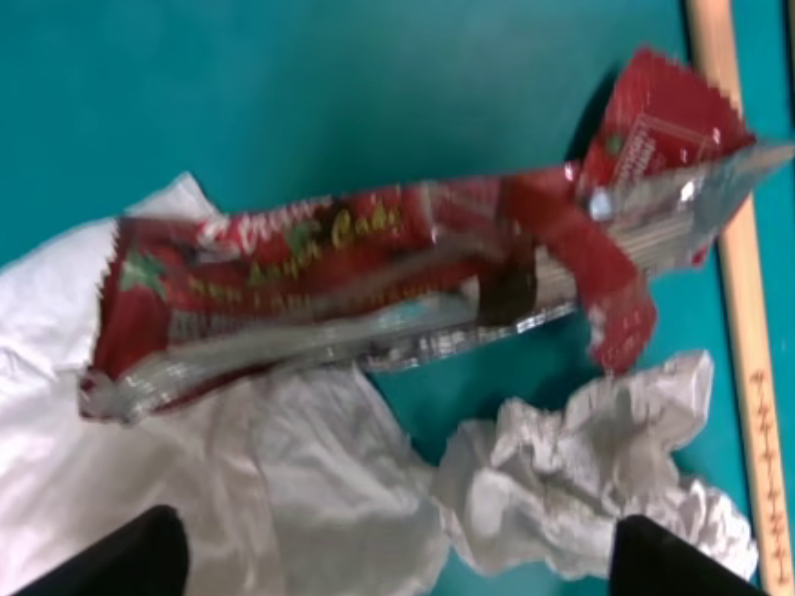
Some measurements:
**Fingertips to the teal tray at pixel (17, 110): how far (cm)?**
around 12.6 cm

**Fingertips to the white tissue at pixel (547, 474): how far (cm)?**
around 5.3 cm

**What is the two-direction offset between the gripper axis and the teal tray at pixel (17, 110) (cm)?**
left: 8.6 cm / up: 5.8 cm

